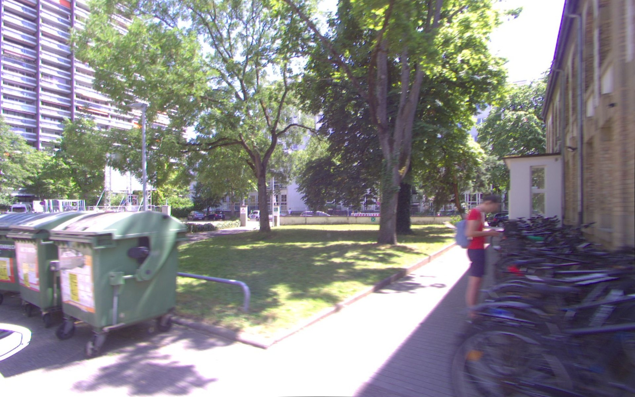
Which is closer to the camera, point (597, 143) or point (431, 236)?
point (597, 143)

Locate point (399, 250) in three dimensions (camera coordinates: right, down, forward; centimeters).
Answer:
(255, 138, 1021)

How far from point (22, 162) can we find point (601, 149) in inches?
2117

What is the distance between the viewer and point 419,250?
1048cm

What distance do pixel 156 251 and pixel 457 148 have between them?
18519mm

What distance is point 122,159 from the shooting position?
14.2 m

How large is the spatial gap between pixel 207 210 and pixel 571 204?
52663 mm

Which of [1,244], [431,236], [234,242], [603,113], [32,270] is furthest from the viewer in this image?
[431,236]

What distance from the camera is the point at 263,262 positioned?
27.2 ft

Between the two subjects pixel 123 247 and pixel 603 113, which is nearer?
pixel 123 247

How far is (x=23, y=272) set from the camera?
4493 millimetres

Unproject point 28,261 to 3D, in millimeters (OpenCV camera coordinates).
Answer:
(-3793, 715, 4263)

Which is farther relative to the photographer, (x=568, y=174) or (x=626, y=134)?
(x=568, y=174)

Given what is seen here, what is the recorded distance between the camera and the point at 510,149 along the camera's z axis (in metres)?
30.7

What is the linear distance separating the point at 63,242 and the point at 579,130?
12.8 m

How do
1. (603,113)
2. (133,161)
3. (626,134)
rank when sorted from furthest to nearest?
(133,161) → (603,113) → (626,134)

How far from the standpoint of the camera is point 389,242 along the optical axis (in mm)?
11061

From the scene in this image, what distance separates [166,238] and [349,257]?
579 cm

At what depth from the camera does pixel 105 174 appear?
114 feet

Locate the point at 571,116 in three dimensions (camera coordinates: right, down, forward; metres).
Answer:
(9.63, -3.23, 12.34)

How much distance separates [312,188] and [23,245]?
16231mm

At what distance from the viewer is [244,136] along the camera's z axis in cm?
1842

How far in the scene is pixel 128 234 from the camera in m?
3.47
